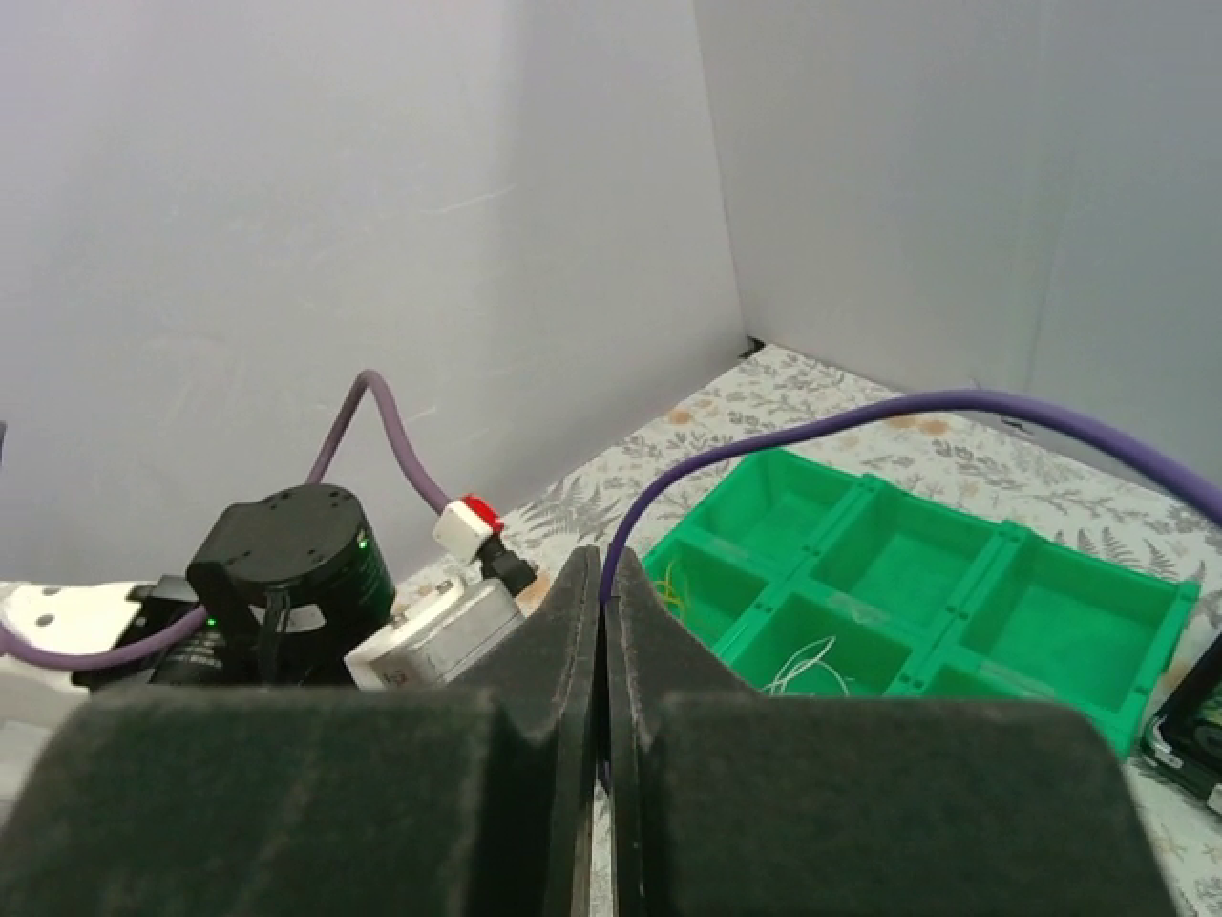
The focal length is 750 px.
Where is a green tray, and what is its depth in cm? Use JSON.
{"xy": [825, 581], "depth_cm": 62.7}
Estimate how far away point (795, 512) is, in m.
0.764
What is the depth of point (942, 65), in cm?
65.3
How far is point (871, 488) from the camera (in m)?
0.658
